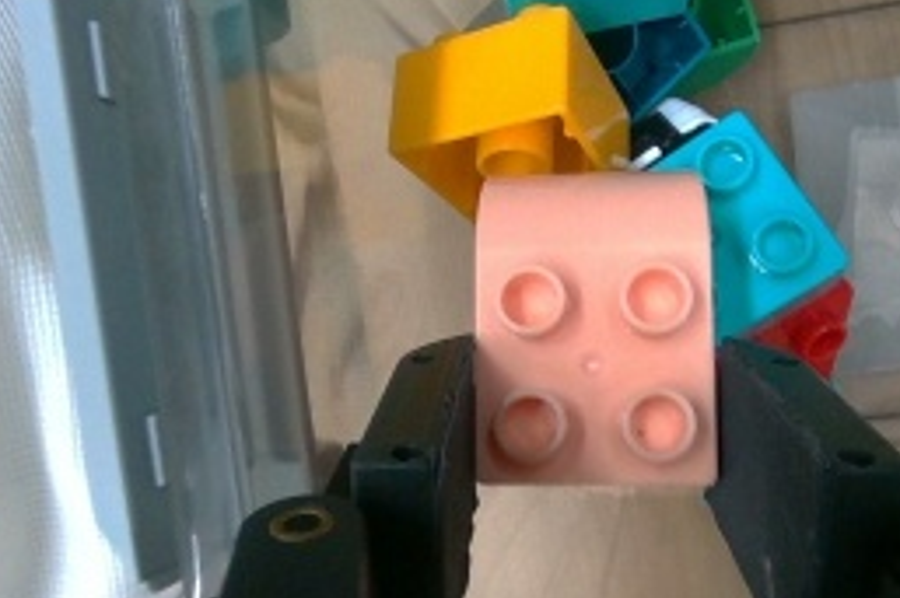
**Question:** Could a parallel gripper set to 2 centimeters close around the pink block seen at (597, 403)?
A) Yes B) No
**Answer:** B) No

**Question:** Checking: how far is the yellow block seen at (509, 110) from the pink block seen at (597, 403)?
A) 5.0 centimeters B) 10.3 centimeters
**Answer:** A) 5.0 centimeters

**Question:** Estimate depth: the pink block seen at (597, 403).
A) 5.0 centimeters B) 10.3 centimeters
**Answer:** B) 10.3 centimeters

